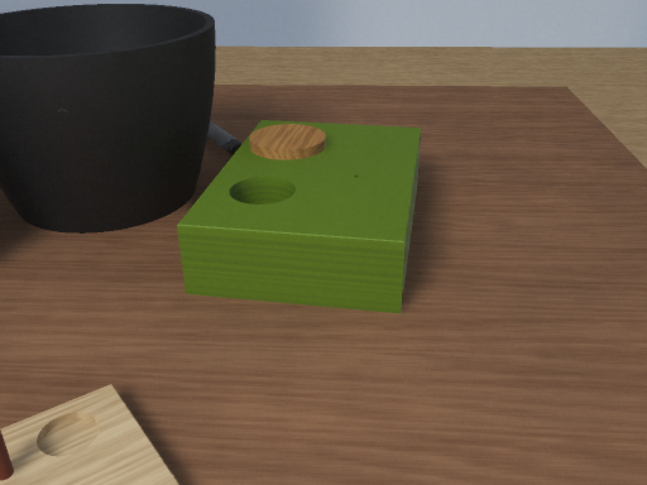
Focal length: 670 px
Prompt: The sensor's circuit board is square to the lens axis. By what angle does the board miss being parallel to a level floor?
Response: 61°

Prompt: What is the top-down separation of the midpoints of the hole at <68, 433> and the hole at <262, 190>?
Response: 0.159 meters

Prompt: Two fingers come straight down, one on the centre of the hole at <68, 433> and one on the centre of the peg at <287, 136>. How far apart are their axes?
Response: 0.225 meters

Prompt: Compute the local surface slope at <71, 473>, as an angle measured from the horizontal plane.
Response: 0°

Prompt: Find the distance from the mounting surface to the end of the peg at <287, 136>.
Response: 0.006 meters

